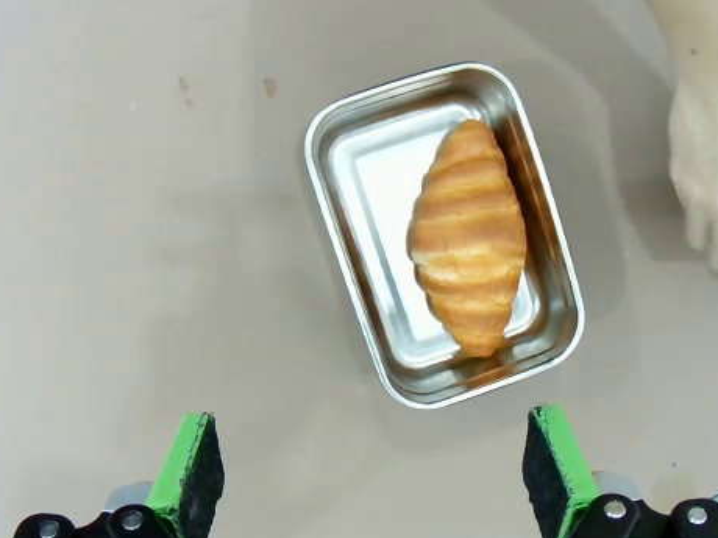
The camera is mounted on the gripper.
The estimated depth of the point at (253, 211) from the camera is 14.2 in.
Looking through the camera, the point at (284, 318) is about 14.5 in away.
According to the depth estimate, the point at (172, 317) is 14.4 in from the camera.
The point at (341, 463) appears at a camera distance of 15.0 in.
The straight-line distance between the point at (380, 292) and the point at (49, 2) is 12.6 in.
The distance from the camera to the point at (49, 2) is 13.3 in.
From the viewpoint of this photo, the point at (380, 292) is 14.4 in away.
